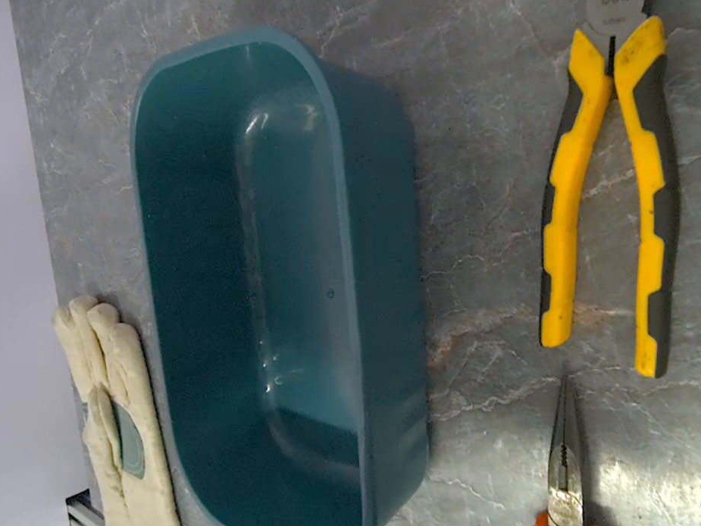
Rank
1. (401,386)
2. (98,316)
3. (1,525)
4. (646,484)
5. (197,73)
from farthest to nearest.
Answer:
(1,525) > (98,316) > (197,73) > (401,386) > (646,484)

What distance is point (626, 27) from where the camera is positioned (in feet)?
0.556

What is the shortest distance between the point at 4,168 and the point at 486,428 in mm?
585

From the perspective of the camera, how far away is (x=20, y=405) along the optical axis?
651 millimetres

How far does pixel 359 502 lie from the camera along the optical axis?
0.304m

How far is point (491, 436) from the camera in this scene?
0.251 meters

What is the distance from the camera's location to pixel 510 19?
0.216 meters

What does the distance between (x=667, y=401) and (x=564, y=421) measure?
45mm

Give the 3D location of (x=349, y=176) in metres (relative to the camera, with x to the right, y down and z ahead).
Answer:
(0.002, -0.032, 0.209)

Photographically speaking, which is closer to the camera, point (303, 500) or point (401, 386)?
point (401, 386)

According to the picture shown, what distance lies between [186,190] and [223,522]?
181mm

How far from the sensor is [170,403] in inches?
12.97

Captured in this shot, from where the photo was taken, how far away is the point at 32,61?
0.565 m

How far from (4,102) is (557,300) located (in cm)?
62.3

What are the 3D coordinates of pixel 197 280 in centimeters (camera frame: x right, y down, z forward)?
(-8.7, 1.1, 33.1)

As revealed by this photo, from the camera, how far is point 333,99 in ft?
0.672

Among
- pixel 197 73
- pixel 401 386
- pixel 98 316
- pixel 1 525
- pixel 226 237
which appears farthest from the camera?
pixel 1 525

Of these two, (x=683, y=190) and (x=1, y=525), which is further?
(x=1, y=525)

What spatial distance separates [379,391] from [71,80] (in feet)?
1.416

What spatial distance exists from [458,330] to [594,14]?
14.6 centimetres

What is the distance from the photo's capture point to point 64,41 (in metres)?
0.515

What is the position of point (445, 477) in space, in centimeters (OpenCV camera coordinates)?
(5.4, 11.2, 27.6)
